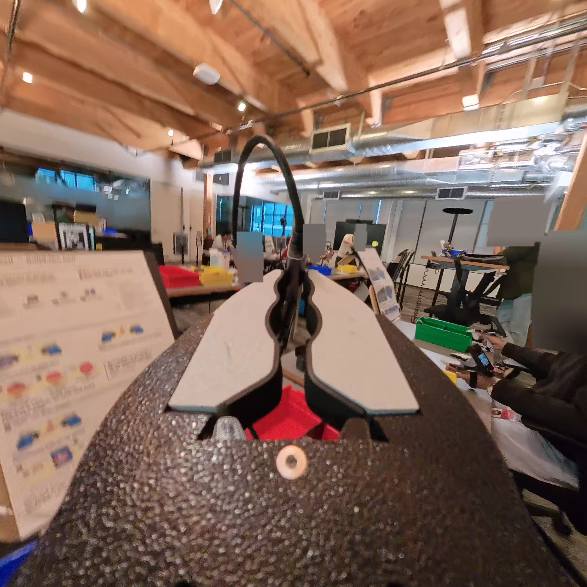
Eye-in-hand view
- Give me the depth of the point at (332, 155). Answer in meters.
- 4.0m.
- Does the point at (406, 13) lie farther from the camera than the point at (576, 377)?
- Yes.
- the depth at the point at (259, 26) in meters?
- 2.6m.
